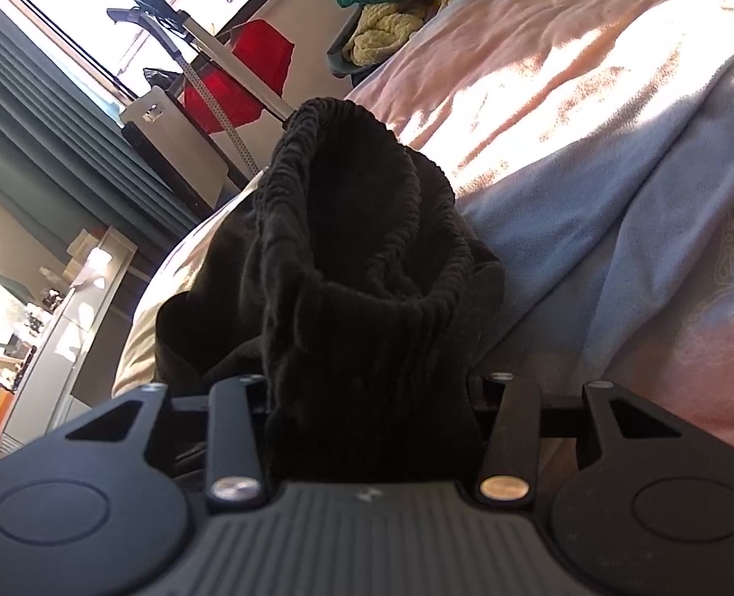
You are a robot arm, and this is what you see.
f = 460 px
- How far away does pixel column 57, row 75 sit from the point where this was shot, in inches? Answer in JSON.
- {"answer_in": 54.5}
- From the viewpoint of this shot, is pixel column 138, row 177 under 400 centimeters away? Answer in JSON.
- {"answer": true}
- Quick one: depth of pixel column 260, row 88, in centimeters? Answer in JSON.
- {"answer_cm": 106.3}
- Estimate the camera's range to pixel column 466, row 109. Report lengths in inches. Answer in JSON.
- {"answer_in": 14.8}
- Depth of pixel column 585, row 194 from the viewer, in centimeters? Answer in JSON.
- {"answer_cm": 23.2}
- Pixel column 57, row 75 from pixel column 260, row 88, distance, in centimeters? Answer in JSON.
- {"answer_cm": 109.1}
